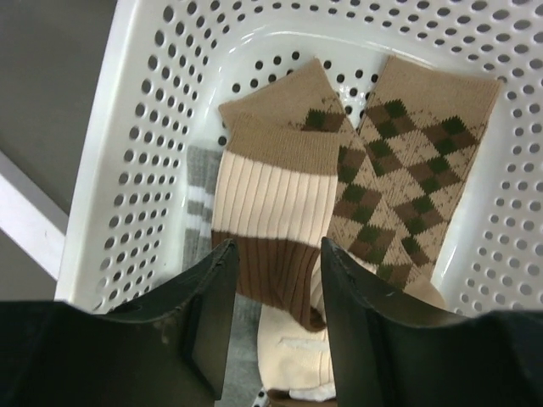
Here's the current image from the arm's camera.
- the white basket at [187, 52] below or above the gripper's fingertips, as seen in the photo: above
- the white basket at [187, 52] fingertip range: 11.8 cm
